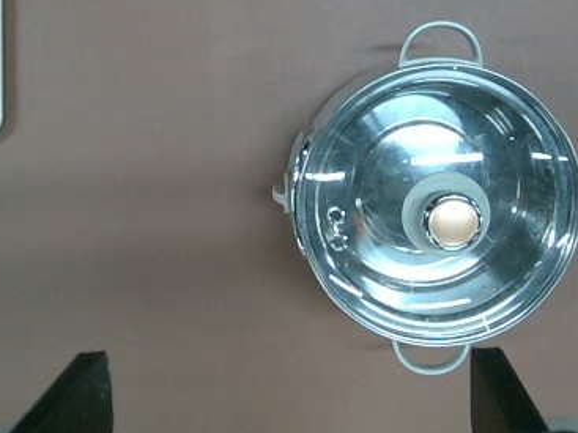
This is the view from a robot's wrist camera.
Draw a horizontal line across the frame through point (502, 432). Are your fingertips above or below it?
Above.
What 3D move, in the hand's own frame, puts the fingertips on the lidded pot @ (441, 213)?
9.6 centimeters to the right; 3.1 centimeters down; 29.2 centimeters forward.
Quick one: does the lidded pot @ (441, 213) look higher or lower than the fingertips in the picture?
Higher.
